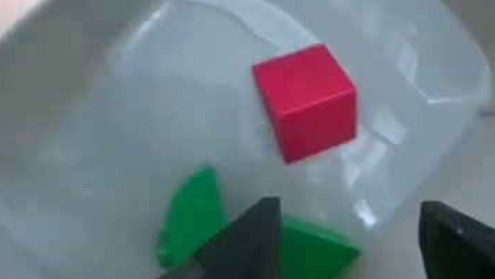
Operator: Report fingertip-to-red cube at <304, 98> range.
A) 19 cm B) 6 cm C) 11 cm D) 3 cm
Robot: B
